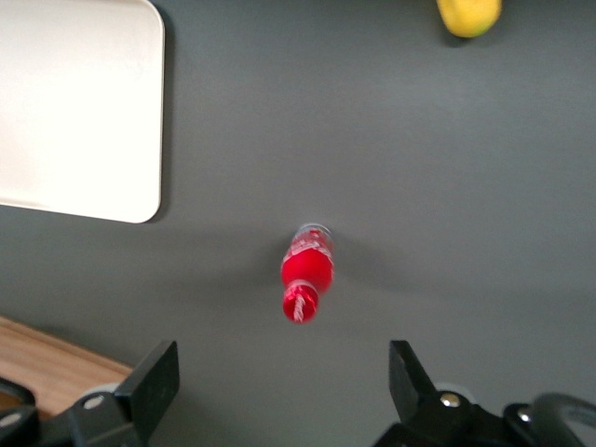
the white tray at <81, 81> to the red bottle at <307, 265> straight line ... 37 centimetres
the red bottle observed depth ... 32 centimetres
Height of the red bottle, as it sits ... 18 centimetres
